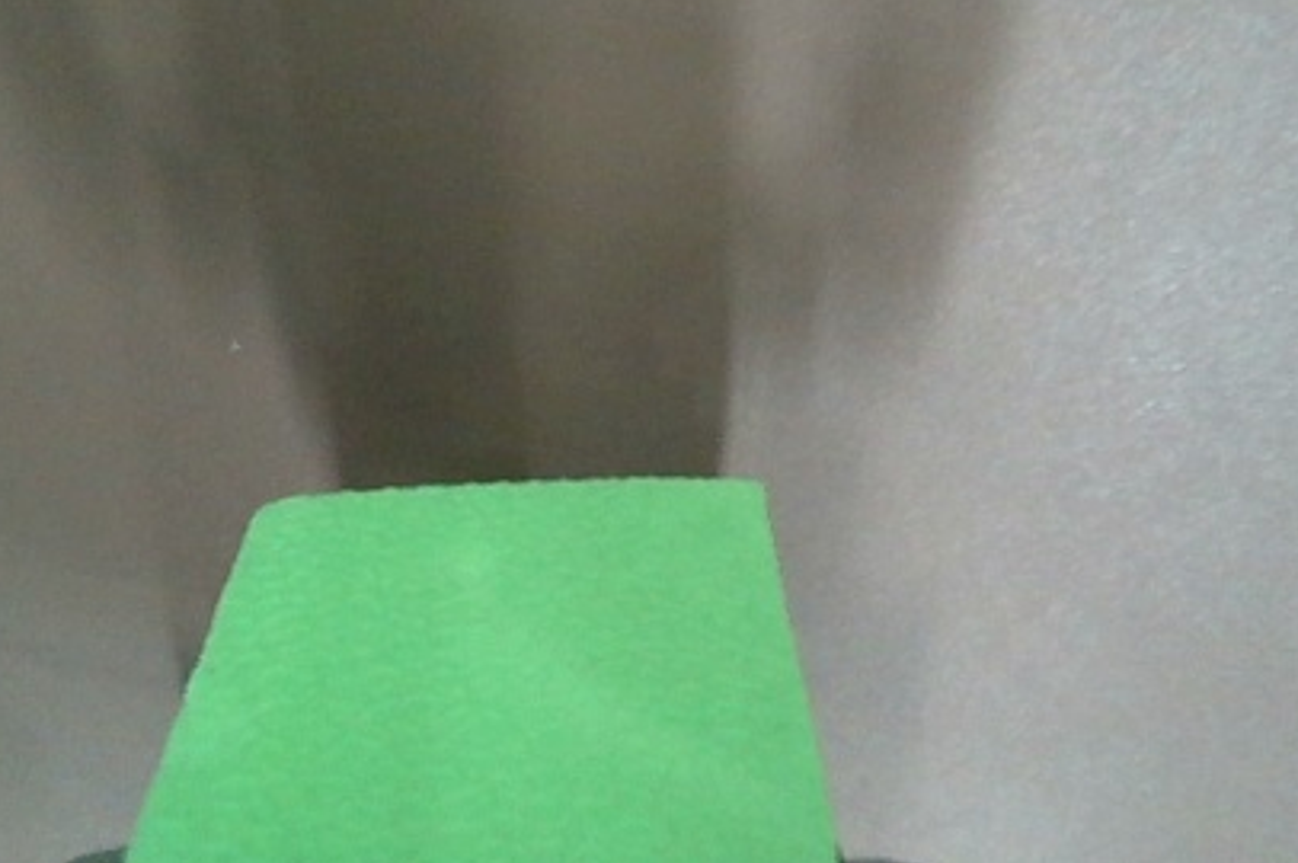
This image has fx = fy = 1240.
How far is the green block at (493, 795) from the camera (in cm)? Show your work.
Real size ~ 6.0 cm
Edges: (148, 795), (823, 795)
Size in the image = 823 - 148 = 675 px
Depth = focal length * real size / size in the image = 1240 * 6.0 / 675 = 11.0 cm
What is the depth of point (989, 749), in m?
0.201
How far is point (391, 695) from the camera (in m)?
0.118
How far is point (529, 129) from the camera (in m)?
0.166
